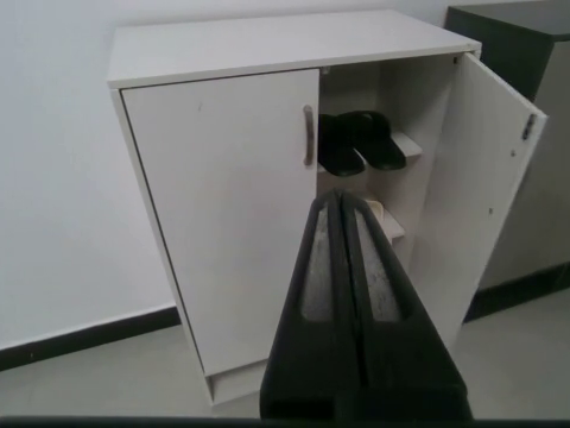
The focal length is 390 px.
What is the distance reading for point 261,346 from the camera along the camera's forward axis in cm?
78.9

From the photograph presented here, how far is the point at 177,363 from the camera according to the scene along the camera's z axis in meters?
0.972

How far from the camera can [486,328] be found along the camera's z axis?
1.030 meters

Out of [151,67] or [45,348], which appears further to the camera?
[45,348]

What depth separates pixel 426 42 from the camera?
52.4cm

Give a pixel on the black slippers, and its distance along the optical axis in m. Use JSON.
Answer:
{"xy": [362, 137], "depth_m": 0.713}

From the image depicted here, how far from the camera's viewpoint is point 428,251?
767mm

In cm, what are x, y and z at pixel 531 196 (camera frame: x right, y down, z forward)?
(50.3, -3.5, 76.6)

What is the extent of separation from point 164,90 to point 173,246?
0.223m

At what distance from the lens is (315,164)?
0.565 metres

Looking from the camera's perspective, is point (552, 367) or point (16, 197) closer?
point (16, 197)

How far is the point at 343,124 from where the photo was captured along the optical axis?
0.736 metres

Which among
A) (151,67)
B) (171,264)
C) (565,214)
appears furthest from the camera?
(565,214)

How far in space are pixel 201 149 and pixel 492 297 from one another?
86.6 cm

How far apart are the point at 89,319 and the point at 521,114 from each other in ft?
3.229

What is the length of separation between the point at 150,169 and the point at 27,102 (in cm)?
33.6

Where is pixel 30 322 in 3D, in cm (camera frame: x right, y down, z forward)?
(-58.2, 25.0, 92.0)

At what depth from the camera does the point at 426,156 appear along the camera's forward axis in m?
0.692
